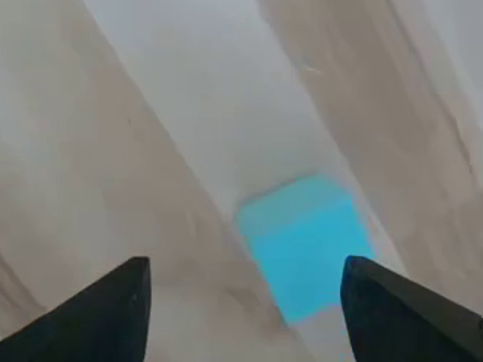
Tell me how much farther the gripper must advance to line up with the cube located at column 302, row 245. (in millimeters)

approx. 31 mm

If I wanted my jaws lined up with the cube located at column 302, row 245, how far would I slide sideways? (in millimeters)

right: 18 mm

